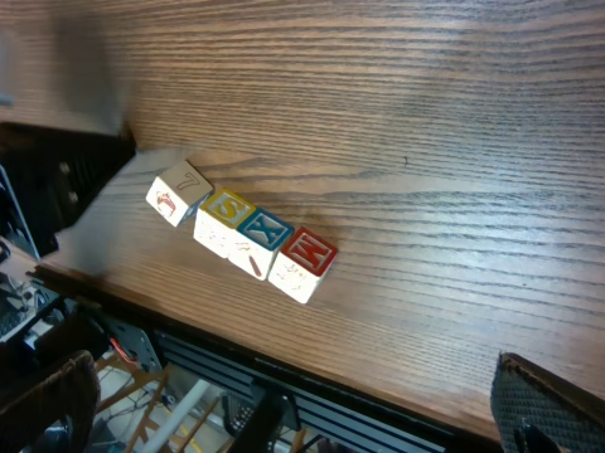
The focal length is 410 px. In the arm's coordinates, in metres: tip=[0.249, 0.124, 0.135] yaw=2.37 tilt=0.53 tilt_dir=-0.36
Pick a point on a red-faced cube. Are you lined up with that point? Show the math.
Red-faced cube: pixel (305, 257)
Where the gripper would land: (436, 141)
Offset right in the image ≈ -0.059 m
Offset up in the image ≈ -0.083 m
Image right, in the arm's axes = (cos(yaw), sin(yaw)) = (cos(2.37), sin(2.37)) = (-0.717, 0.697)
Image up, in the arm's axes = (-sin(yaw), cos(yaw)) = (-0.697, -0.717)
Move = offset right × image right + offset up × image up = -0.059 × (-0.717, 0.697) + (-0.083) × (-0.697, -0.717) = (0.100, 0.018) m
Goal = tip + move = (0.249, 0.124) + (0.100, 0.018) = (0.349, 0.142) m
Length of the move = √(0.100² + 0.018²) = 0.102 m
Lined up (within 0.02 m)? 0.102 ≥ 0.02, so no
